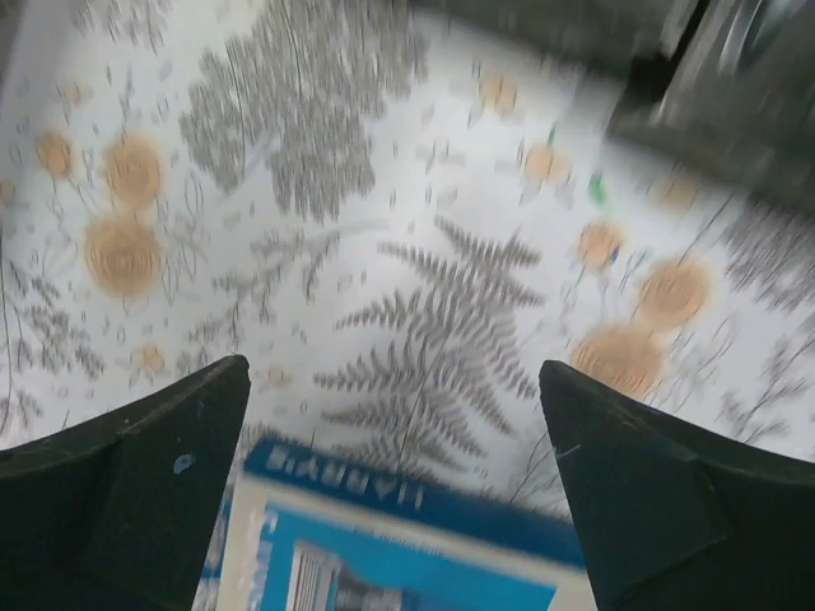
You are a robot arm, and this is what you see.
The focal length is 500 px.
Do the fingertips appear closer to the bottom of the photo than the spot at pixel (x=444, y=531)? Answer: No
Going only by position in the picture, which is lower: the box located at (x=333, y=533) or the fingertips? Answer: The box located at (x=333, y=533)
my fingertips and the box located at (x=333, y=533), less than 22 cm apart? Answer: Yes
